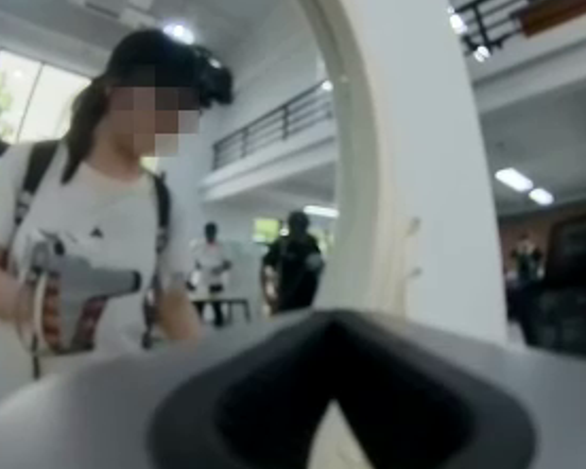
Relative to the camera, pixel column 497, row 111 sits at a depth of 2.25 meters.
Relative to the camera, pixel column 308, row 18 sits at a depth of 0.34 meters.
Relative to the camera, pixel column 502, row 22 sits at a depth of 2.16 meters.
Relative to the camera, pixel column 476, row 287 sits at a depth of 0.57 meters.
